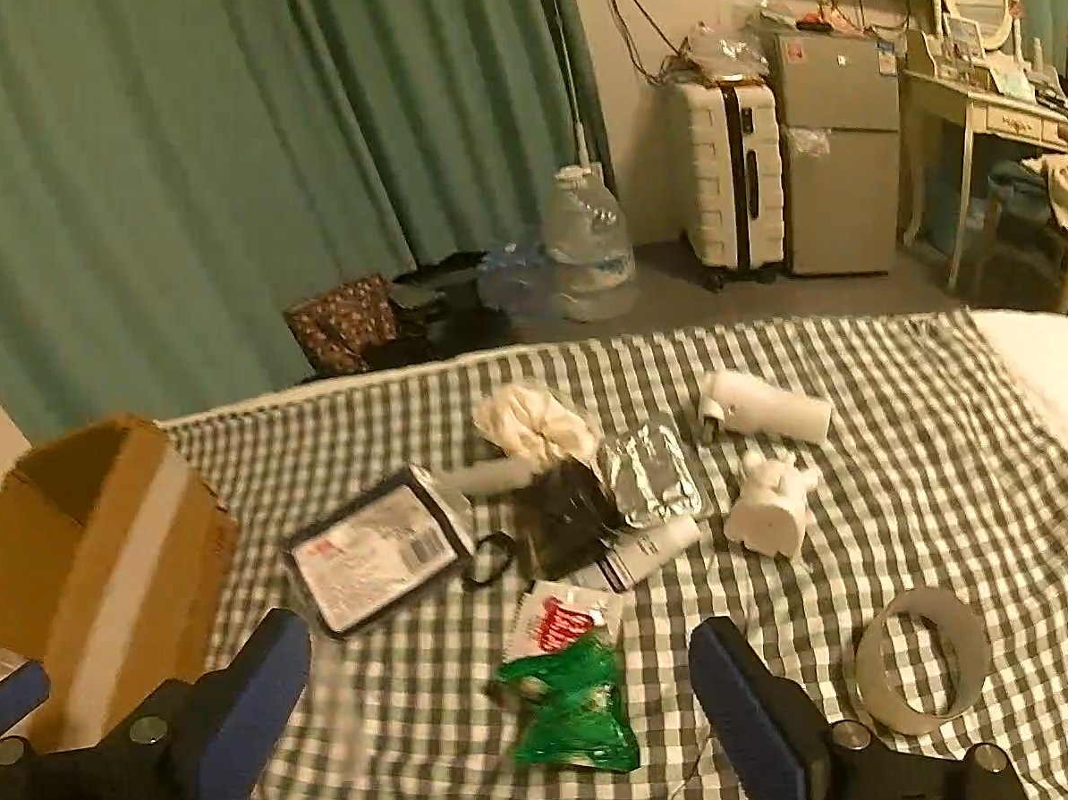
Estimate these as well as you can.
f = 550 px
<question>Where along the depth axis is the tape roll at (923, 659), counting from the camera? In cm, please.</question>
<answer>That's 22.2cm.</answer>
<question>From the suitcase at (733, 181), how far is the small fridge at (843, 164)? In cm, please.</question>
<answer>I'd say 33.7cm.</answer>
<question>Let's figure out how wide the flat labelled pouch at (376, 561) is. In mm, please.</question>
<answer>Best guess: 76mm.</answer>
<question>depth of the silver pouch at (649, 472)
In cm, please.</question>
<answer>36.1cm or so.</answer>
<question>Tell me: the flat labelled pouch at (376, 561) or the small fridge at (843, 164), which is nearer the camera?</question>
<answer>The flat labelled pouch is closer.</answer>
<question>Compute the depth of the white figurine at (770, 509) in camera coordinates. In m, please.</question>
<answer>Estimated at 0.280m.</answer>
